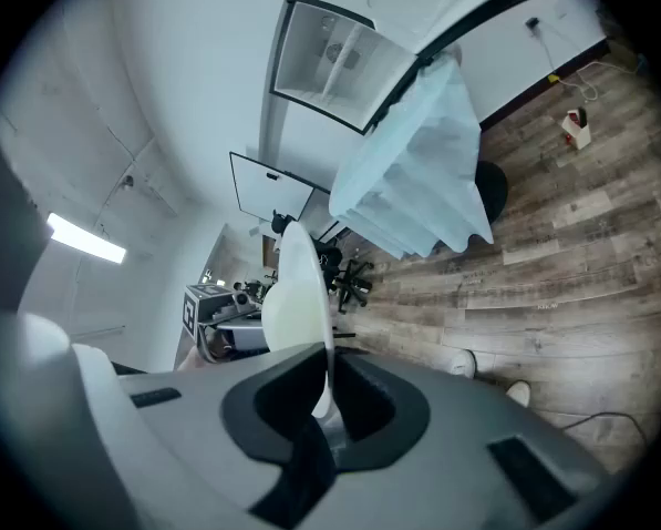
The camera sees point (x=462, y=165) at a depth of 0.3m.
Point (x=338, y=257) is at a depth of 1.6m.
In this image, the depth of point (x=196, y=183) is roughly 2.1m.
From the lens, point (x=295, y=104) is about 1.0m away.
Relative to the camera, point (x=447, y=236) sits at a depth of 0.5m.
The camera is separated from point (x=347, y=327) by 1.7m.
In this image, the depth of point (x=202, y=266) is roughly 2.7m.
